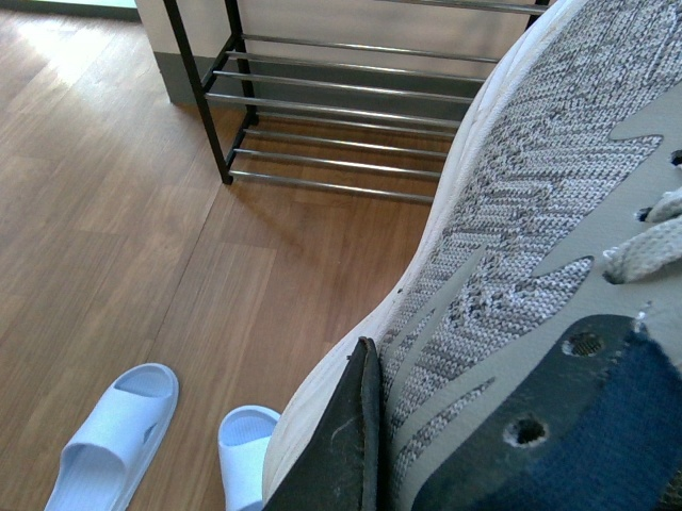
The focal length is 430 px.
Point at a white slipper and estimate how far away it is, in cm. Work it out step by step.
Pixel: (108, 457)
Edge pixels: (81, 425), (149, 461)
Size in the image = sqrt((149 - 81)^2 + (461 - 425)^2) = 77 px
True size: about 9.1 cm
Distance = focal length * true size / size in the image = 430 * 9.1 / 77 = 50.8 cm
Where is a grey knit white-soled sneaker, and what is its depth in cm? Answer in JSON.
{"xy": [531, 346], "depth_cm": 6.6}
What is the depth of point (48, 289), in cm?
66.0
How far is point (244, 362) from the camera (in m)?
0.590
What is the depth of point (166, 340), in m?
0.609
